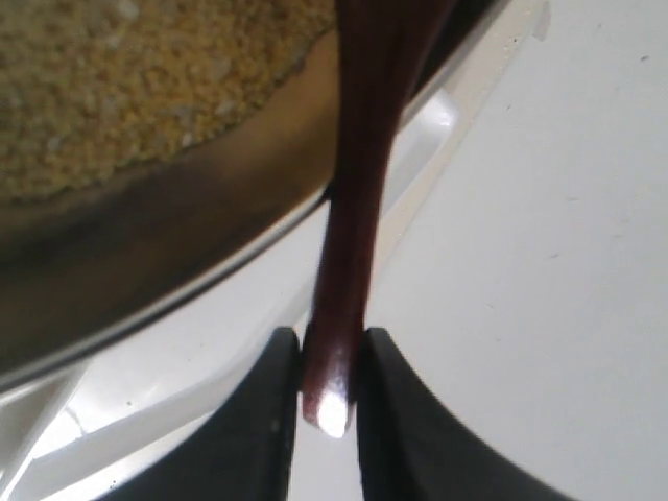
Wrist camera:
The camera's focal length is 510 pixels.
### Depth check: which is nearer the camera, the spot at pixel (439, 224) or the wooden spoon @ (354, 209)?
The wooden spoon @ (354, 209), by the look of it.

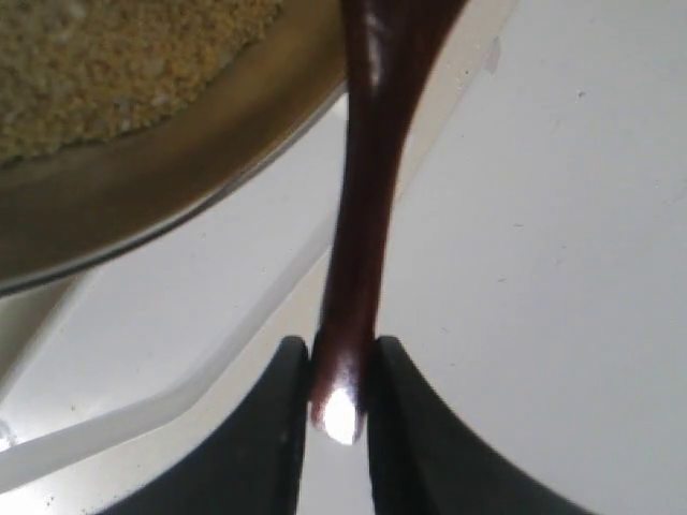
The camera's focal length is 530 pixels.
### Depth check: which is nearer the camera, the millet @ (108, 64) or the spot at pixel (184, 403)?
The millet @ (108, 64), by the look of it.

